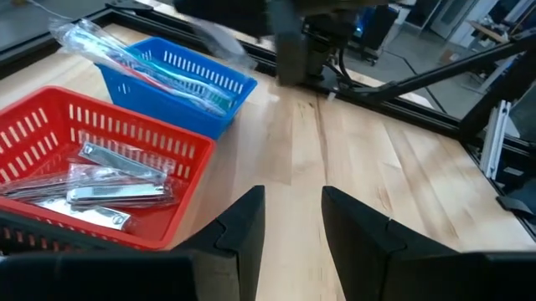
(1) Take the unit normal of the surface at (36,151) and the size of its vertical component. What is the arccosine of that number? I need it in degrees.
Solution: 74
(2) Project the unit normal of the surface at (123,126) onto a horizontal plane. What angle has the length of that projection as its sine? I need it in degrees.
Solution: 80
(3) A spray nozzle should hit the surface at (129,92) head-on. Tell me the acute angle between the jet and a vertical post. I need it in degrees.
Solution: 87
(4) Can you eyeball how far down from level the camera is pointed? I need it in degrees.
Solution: 39
